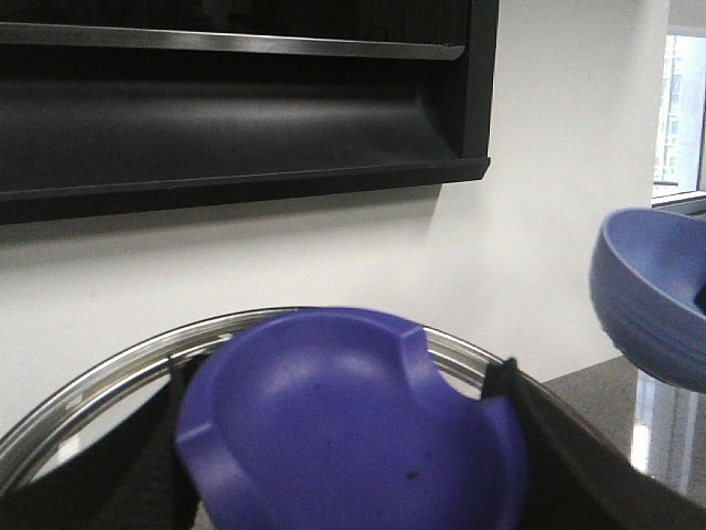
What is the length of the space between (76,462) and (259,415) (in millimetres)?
31

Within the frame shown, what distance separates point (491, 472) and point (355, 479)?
2.2 centimetres

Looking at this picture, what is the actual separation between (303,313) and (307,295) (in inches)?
17.93

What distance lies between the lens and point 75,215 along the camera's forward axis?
38.5 cm

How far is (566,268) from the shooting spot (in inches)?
29.06

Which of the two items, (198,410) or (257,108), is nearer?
(198,410)

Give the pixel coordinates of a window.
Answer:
(684,112)

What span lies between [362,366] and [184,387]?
33mm

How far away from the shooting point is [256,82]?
47.0 cm

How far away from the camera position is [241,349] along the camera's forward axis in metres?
0.10

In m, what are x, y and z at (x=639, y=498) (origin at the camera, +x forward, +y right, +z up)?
(0.068, 0.035, -0.032)

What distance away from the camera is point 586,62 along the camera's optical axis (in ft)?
2.22

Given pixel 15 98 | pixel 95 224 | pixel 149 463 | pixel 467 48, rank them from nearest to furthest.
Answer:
1. pixel 149 463
2. pixel 15 98
3. pixel 95 224
4. pixel 467 48

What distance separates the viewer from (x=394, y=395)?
101 millimetres

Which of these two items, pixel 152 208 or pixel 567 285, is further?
pixel 567 285

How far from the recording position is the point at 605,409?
686 mm

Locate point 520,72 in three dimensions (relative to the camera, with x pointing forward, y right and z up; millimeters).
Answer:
(631, 192, 197)

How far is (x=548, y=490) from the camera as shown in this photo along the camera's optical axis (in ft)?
0.26
